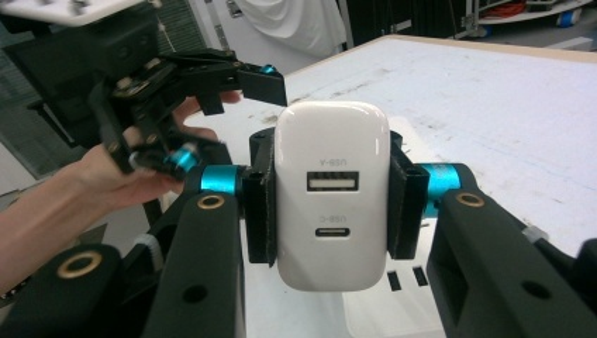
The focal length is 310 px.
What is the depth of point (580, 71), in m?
0.344
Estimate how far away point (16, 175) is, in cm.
215.3
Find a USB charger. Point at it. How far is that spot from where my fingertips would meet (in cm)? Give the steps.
Where the fingertips would meet: at (322, 186), depth: about 11.2 cm
USB charger: at (331, 192), depth: about 9.2 cm
Forward = object depth - fingertip depth = 9.2 - 11.2 = -2.0 cm
Right of the fingertips: about 0.1 cm
Down from the fingertips: about 0.1 cm
Straight-line distance = sqrt(forward^2 + right^2 + down^2) = sqrt((-2.0)^2 + 0.1^2 + 0.1^2) = 2.0 cm
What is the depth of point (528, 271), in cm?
5.4
